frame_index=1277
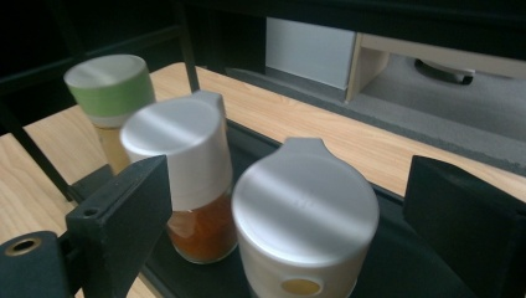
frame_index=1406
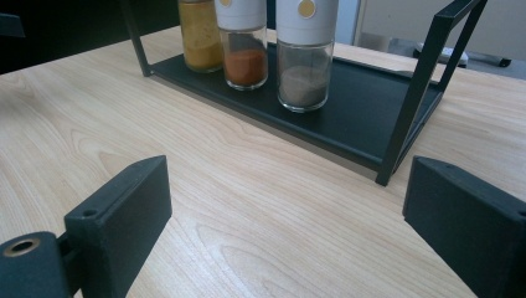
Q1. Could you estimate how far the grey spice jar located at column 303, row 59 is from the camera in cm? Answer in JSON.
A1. {"value_cm": 26.8}

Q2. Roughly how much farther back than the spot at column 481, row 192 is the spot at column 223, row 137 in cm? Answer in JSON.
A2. {"value_cm": 24.3}

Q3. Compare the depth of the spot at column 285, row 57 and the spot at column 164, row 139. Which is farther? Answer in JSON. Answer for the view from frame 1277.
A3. {"value": "spot at column 285, row 57"}

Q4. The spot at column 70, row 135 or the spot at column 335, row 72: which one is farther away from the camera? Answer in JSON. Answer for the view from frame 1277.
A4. {"value": "spot at column 335, row 72"}

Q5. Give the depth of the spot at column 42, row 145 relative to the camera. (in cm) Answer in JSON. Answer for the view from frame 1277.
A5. {"value_cm": 39.1}

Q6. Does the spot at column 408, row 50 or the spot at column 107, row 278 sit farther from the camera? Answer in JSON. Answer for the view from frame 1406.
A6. {"value": "spot at column 408, row 50"}

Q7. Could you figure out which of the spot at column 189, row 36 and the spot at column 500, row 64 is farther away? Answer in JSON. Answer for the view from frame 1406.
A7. {"value": "spot at column 500, row 64"}

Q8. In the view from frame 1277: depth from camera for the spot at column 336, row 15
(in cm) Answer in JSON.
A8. {"value_cm": 19.8}

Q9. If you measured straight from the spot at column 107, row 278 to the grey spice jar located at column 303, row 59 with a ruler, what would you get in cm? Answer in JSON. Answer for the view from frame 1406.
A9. {"value_cm": 25.1}

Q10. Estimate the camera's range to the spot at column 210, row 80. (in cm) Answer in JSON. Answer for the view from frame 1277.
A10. {"value_cm": 55.8}

